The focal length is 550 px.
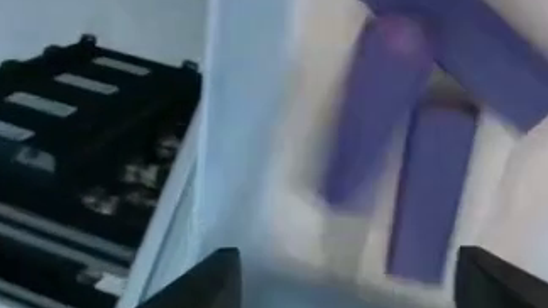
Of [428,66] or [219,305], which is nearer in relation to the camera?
[219,305]

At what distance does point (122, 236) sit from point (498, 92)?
194 millimetres

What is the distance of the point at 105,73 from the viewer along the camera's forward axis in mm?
418

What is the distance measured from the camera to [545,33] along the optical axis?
0.181 metres

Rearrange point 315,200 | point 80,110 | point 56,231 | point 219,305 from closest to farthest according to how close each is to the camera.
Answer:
1. point 219,305
2. point 315,200
3. point 56,231
4. point 80,110

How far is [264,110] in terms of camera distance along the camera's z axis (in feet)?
0.693

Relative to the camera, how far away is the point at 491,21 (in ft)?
0.570

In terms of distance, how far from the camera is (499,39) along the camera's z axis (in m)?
0.175

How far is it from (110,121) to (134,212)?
0.272ft

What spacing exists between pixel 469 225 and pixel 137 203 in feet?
0.592

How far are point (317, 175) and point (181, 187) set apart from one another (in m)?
0.064

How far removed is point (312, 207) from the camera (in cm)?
23.8

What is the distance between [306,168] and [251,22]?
7.6cm

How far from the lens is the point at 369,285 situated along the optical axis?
0.801ft

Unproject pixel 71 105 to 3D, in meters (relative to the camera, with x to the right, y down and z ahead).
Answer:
(-0.130, -0.031, 0.367)

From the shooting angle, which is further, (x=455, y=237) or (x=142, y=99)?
(x=142, y=99)

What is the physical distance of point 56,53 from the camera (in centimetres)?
43.4

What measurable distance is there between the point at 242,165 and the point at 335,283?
79 millimetres

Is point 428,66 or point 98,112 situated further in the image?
point 98,112

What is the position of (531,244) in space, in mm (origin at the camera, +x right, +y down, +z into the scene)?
(105, 37, 215)

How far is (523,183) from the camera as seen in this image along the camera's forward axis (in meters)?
0.205

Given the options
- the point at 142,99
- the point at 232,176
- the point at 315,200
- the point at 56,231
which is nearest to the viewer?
the point at 232,176

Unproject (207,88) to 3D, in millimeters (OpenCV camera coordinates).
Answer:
(-19, -19, 165)
